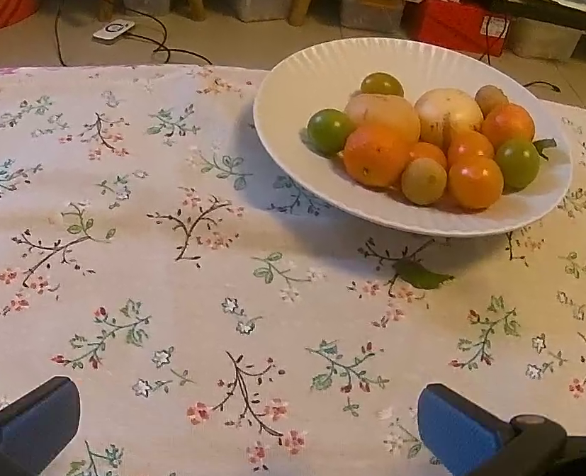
camera-to-small green leaf seen at 423,277 distance: 296 mm
3D distance between point 306,195 and the small green leaf seen at 423,277: 87 mm
the white bowl seen at 412,219 vs point 306,195 nearer camera: the white bowl seen at 412,219
the flowered tablecloth seen at 124,275 observed depth: 272 mm
depth at point 396,368: 255 mm
